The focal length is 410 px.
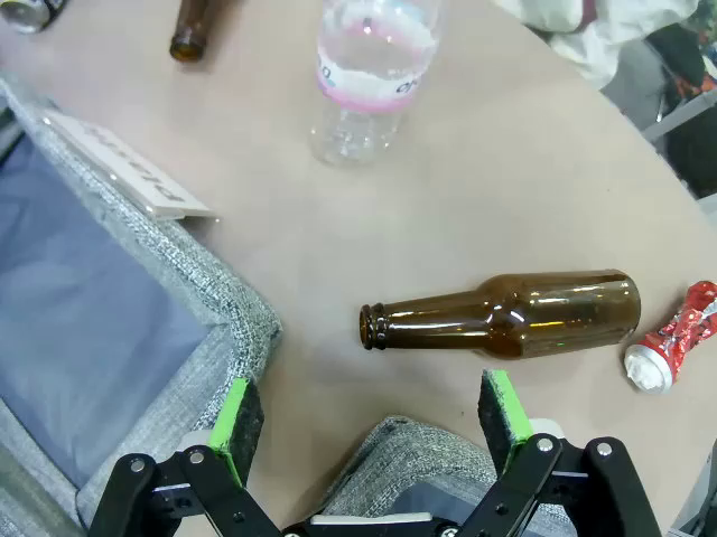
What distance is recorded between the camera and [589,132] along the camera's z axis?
1.017 ft

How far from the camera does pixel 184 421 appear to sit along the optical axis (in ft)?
0.690

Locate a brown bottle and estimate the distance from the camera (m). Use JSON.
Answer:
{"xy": [505, 317], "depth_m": 0.227}

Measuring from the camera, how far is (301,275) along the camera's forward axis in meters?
0.257

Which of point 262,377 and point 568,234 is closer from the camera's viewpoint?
point 262,377

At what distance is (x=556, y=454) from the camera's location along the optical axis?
88mm

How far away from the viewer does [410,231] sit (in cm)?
27.1

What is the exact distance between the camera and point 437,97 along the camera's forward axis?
0.289m

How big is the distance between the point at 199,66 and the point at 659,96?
78.80 inches

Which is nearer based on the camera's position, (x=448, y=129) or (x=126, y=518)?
(x=126, y=518)

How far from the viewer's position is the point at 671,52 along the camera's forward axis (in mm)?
1289

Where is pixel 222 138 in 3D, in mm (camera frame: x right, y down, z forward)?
(-95, -97, 261)

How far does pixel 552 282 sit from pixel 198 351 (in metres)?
0.220

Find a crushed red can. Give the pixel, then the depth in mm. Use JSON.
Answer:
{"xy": [672, 340], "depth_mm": 246}

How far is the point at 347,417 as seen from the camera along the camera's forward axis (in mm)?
249

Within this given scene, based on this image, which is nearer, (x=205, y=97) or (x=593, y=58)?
(x=205, y=97)

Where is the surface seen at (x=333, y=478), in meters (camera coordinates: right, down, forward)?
(-0.017, 0.131, 0.242)

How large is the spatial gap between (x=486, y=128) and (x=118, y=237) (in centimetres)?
27.6

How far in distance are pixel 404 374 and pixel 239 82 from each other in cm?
23.9
